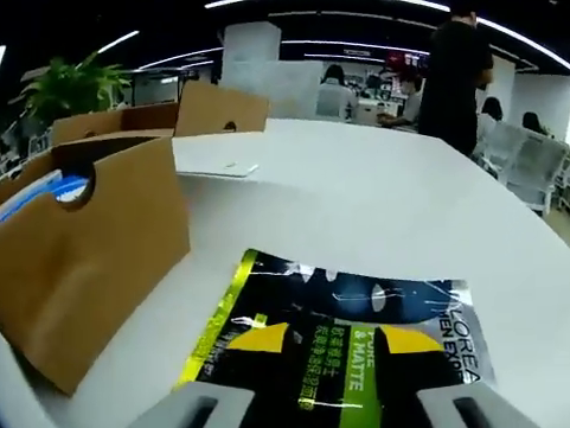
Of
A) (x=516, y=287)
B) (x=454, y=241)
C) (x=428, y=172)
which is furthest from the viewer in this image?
(x=428, y=172)

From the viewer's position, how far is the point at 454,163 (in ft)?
1.459

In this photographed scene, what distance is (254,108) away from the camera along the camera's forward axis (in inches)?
10.04

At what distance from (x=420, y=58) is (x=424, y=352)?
3459mm

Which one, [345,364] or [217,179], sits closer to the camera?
[345,364]

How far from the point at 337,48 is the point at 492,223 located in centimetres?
534.8

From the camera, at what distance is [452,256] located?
17.3 cm

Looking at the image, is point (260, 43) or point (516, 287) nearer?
point (516, 287)

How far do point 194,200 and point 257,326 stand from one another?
7.23 inches

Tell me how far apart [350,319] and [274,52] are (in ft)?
18.307

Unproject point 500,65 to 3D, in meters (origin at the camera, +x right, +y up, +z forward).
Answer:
(3.799, 2.821, 2.645)

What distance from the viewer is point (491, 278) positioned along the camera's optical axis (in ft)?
0.475

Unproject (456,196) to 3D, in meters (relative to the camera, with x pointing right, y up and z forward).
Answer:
(0.234, 0.025, 0.284)

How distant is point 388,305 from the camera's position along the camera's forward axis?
0.134m

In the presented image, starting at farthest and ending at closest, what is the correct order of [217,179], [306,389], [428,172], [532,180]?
[532,180]
[428,172]
[217,179]
[306,389]

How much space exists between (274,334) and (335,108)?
8.425ft

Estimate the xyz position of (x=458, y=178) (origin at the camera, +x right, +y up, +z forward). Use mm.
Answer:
(294, 63, 351)

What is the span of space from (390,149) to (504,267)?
39.4 centimetres

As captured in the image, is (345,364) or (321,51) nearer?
(345,364)

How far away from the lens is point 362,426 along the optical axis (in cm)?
7.3

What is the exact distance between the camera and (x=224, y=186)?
0.305 meters

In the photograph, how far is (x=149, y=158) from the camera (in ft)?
0.461

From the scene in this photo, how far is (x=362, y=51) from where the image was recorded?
13.489 feet
